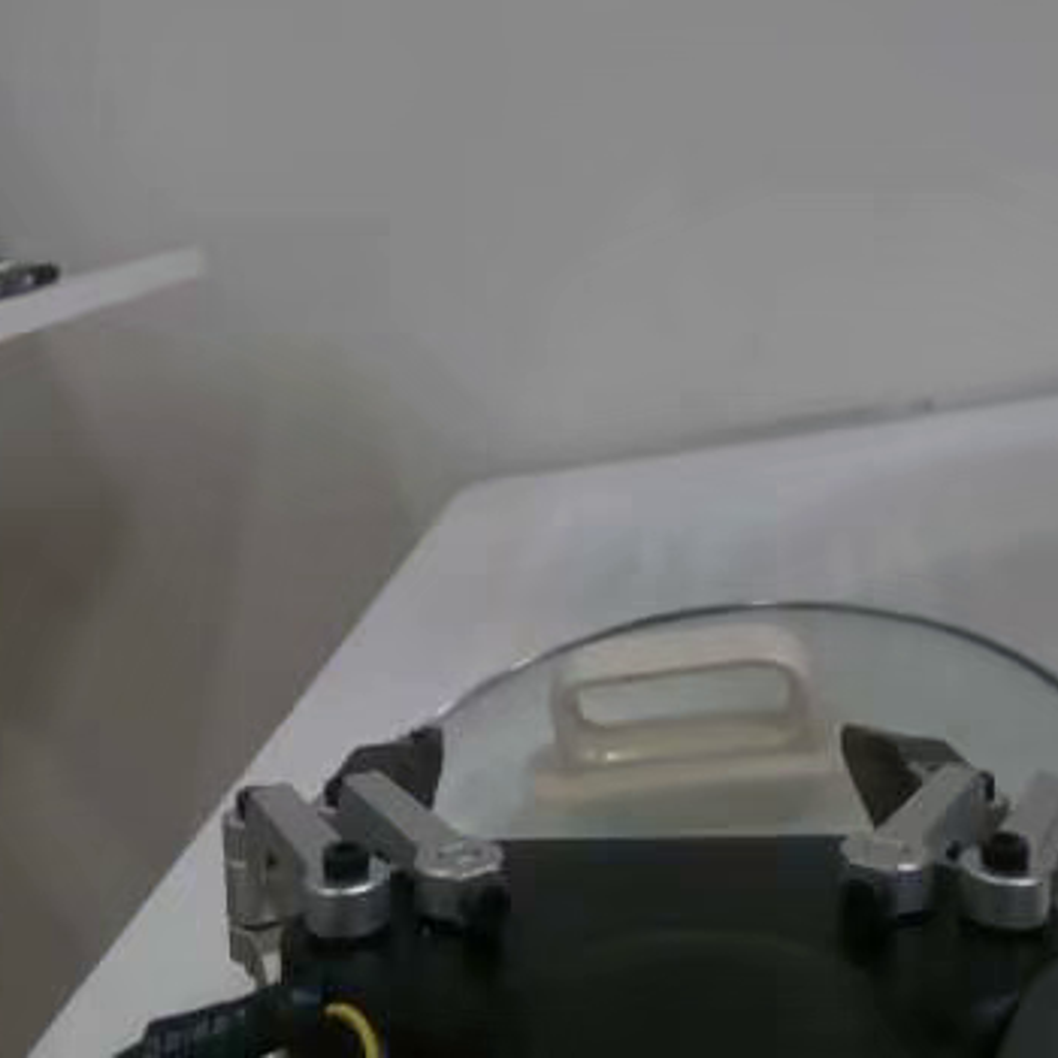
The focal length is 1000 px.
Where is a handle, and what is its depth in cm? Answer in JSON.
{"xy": [648, 657], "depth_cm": 32.0}
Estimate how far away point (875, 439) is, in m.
0.641
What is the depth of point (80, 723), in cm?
91.8
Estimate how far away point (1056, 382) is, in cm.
65.0
